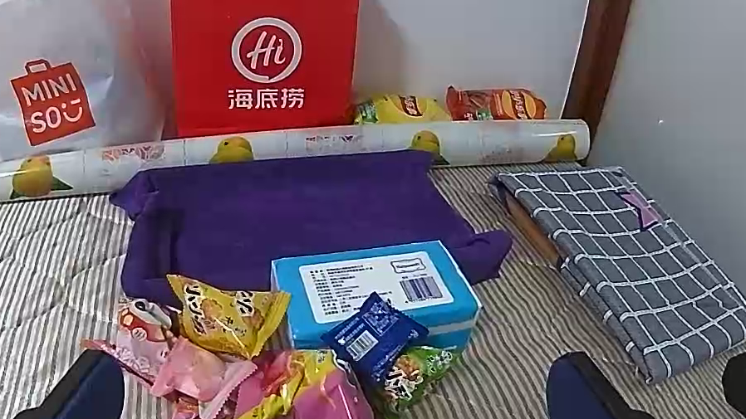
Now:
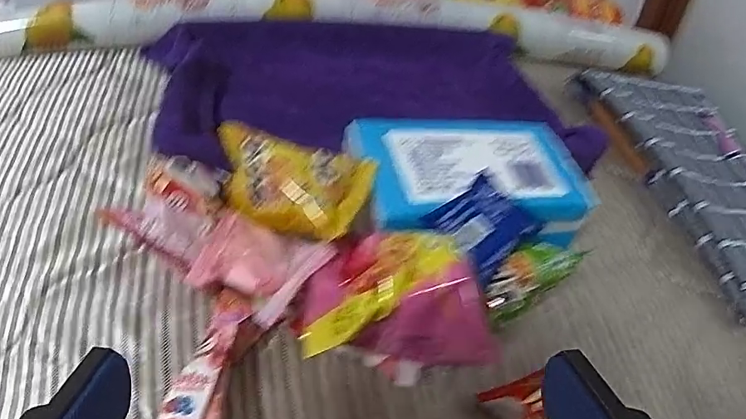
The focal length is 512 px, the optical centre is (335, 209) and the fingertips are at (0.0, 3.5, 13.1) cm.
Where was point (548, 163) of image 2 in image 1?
[439, 276]
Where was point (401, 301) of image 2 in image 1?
[294, 403]
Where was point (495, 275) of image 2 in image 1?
[389, 373]
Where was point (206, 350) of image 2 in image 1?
out of view
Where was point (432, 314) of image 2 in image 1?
[320, 412]
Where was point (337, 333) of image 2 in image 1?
out of view
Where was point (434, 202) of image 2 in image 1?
[335, 321]
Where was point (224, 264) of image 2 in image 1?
[177, 378]
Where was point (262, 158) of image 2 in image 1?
[199, 298]
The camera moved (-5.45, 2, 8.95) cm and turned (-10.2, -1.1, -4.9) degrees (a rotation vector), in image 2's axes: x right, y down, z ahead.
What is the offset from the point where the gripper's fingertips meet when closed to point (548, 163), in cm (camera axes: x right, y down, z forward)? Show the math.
In image 1: (439, 276)
Lens distortion: too large to triangulate
Depth ~ 33.7 cm
Right of the camera ~ 15.0 cm
Down from the camera ~ -3.2 cm
Offset = (right, down, depth) - fingertips = (15.0, -3.2, 33.7) - (0.0, 3.5, 13.1) = (15.0, -6.7, 20.6) cm
Between the fingers? no
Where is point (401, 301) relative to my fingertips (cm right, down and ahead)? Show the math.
In image 1: (294, 403)
Lens distortion: small
Corrected for the turn = (294, 403) rotated by (10.2, 1.1, 4.9) degrees = (294, 301)
Parallax in x = 294 - 401 = -107 px
Pixels from centre = 294 - 335 = -41 px
Depth = (focal length * move right - pixels from centre * move ahead) / parallax = (512 * (-5.45) - (-41) * 8.95) / (-107) = (-2790.4 - (-366.95)) / (-107) = -2423.45 / (-107) = 22.6 cm
Right of the camera = (x - centre x) * depth / focal length = (401 - 335) * 22.6 / 512 = 2.9 cm
Down from the camera = (y - centre y) * depth / focal length = (301 - 209) * 22.6 / 512 = 4.1 cm
Offset = (right, down, depth) - fingertips = (2.9, 4.1, 22.6) - (0.0, 3.5, 13.1) = (2.9, 0.6, 9.5) cm
Between the fingers? no
